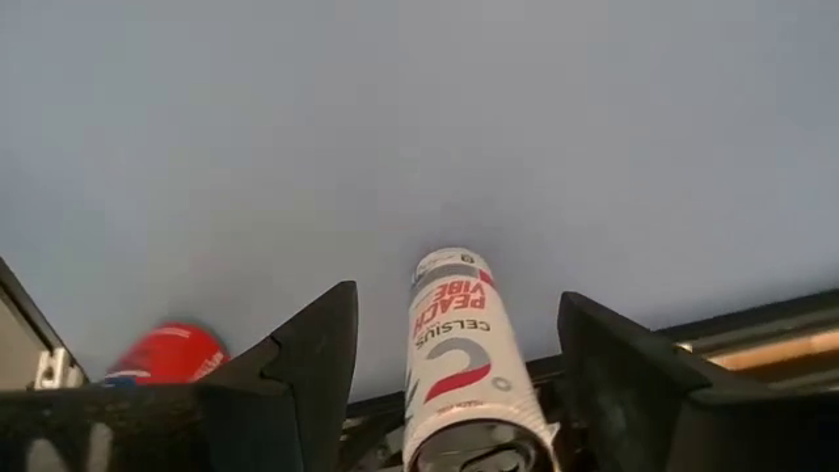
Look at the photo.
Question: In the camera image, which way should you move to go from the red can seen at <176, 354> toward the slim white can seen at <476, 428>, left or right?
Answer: Right.

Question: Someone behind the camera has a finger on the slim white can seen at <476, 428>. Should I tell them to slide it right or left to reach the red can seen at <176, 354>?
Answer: Left.

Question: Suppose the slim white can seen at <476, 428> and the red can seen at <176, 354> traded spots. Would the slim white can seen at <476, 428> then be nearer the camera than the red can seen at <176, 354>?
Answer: No.

